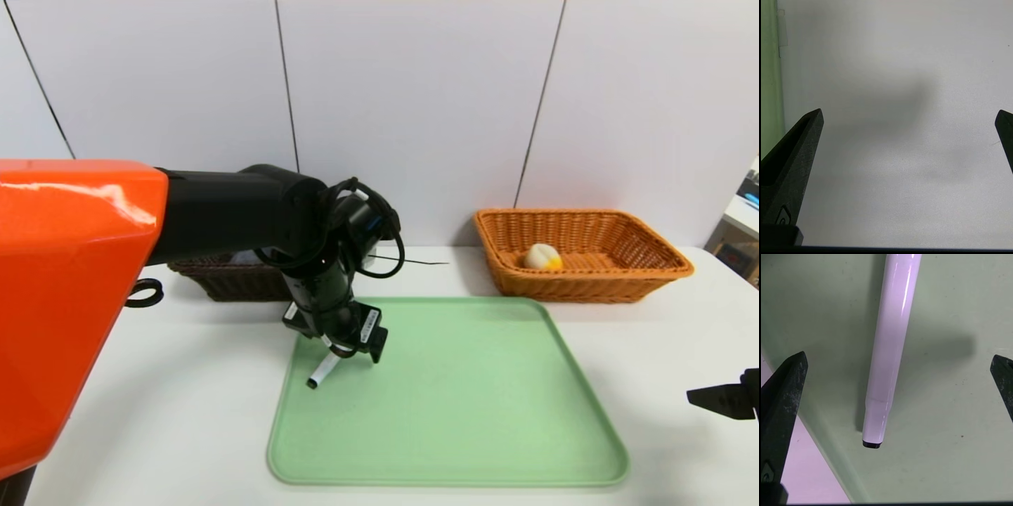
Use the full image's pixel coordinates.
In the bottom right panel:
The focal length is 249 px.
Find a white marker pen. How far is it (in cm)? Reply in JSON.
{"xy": [891, 338], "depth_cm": 12.9}
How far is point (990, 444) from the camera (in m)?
0.168
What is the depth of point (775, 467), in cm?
8.2
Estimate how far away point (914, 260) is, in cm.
11.2
